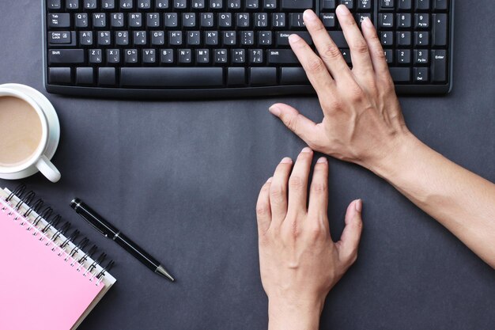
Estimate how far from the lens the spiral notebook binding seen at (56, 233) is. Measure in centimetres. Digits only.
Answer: 82.9
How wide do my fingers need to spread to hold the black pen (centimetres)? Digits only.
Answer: 1.2
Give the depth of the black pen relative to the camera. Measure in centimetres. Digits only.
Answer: 83.0
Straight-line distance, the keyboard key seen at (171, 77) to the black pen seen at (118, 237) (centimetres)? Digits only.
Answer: 18.4
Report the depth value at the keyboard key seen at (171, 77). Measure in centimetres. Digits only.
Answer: 80.7
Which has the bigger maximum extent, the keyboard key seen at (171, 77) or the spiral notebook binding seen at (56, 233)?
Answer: spiral notebook binding
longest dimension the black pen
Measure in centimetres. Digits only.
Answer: 14.1
